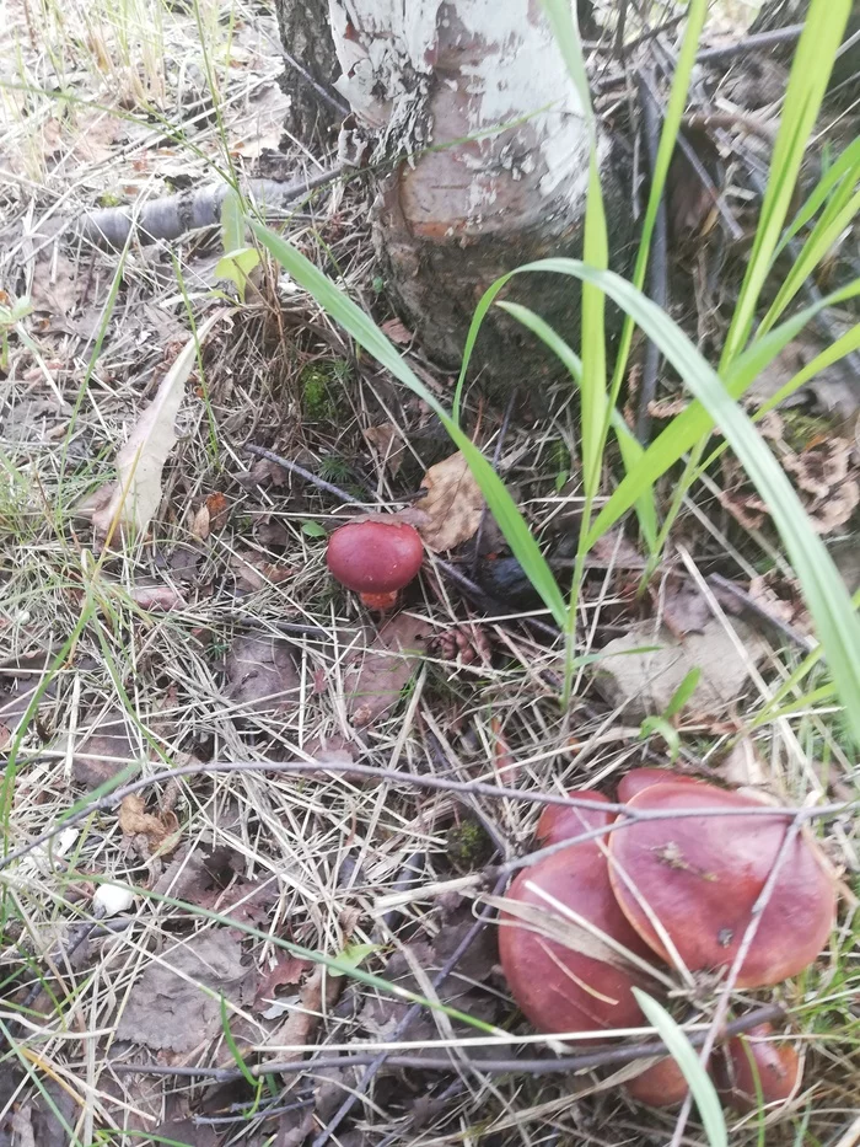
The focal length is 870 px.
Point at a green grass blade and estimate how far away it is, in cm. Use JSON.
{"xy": [452, 427], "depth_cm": 28.9}
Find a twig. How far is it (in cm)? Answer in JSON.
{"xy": [447, 1062], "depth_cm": 28.3}
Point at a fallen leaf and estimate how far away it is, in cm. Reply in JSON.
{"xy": [149, 449], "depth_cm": 45.1}
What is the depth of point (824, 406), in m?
0.375
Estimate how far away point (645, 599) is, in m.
0.380
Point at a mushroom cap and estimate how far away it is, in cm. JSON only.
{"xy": [723, 884], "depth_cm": 26.6}
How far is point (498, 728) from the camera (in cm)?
37.4
